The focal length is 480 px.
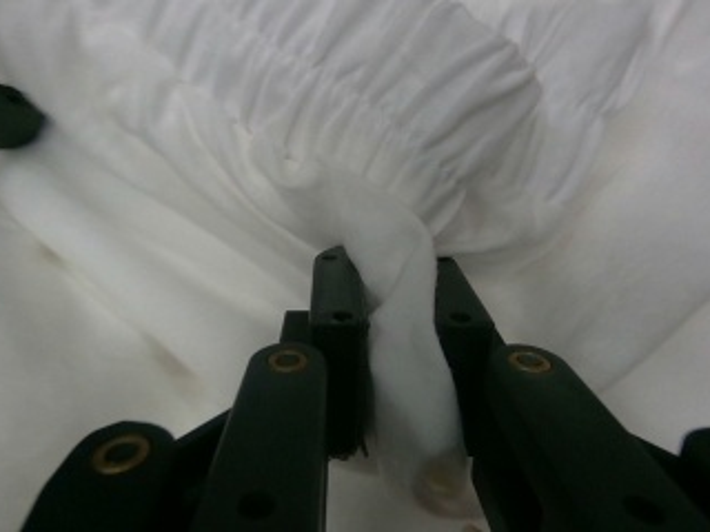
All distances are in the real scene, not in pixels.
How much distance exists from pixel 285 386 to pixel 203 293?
69mm

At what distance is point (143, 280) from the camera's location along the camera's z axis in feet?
0.420

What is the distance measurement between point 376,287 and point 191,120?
7.8cm

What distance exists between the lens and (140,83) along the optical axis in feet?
0.449

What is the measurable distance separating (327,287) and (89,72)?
4.21 inches

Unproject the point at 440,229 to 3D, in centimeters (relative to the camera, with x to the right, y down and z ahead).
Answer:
(2.0, -0.9, 11.7)

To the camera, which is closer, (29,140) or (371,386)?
(371,386)

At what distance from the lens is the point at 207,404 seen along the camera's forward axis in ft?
0.378

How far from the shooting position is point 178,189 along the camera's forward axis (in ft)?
0.447

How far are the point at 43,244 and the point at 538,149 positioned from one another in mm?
147

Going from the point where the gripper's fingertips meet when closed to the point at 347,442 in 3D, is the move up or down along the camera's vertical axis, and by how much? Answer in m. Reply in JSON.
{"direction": "down", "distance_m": 0.023}

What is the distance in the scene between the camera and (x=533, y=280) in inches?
5.00

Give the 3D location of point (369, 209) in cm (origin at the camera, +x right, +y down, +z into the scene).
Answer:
(0.3, -1.2, 10.5)

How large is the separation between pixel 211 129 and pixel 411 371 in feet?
0.300

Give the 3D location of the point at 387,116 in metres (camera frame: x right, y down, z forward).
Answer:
(0.008, -0.038, 0.122)

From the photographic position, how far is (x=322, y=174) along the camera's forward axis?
11.6 centimetres

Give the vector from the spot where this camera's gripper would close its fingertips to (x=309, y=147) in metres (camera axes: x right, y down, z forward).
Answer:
(-0.015, -0.038, 0.014)

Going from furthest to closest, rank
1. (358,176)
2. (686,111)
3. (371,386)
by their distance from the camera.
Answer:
(686,111) > (358,176) > (371,386)

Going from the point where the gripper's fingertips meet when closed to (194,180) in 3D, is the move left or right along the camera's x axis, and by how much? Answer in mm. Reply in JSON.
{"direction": "left", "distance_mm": 48}

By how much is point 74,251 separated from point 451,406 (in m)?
0.115

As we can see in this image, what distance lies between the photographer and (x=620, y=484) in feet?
0.168

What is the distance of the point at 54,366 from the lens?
0.118m

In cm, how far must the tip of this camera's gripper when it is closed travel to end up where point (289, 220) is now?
2.8

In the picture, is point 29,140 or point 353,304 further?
point 29,140

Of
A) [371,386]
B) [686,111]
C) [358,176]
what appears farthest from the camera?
[686,111]

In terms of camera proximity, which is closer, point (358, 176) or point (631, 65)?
point (358, 176)

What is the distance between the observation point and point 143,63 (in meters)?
0.138
